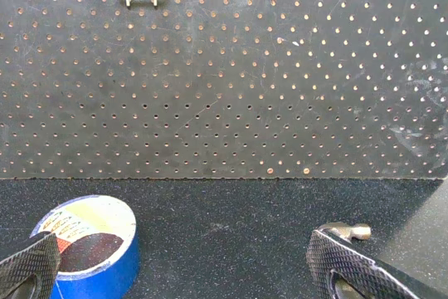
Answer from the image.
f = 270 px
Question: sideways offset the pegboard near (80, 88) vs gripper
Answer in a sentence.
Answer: Lining my fingers up with the pegboard takes a sideways move of 12.8 centimetres to the left.

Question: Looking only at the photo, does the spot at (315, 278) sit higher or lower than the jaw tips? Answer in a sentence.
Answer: In the photo, the spot at (315, 278) appears lower than the jaw tips.

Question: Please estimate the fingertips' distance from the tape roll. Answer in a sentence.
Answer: Measured at the fingertips, my distance to the tape roll is 19.8 centimetres.

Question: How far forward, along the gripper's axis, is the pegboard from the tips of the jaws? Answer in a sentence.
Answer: The axial distance from the jaws to the pegboard is 24.2 centimetres.

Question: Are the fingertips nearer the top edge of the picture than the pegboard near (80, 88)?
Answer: No.

